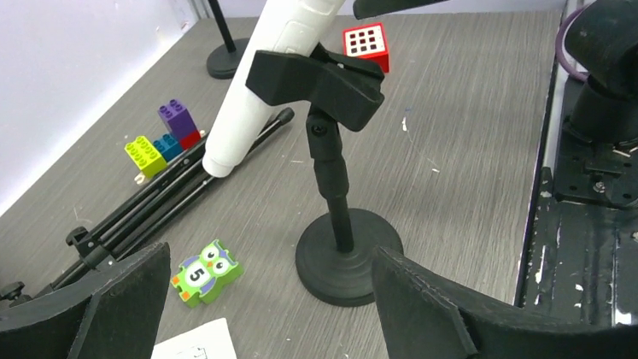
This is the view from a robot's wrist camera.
**Along the approach vector, what's the offset from the TCP to the yellow-green toy block at (149, 160)? No need to be exact.**
26 centimetres

**What left-right shift would put the TCP in line with the yellow-green toy block at (149, 160)? No need to be exact.**
16 centimetres to the left

**my fingertips and the white microphone: how far apart? No need to be exact.**
13 centimetres

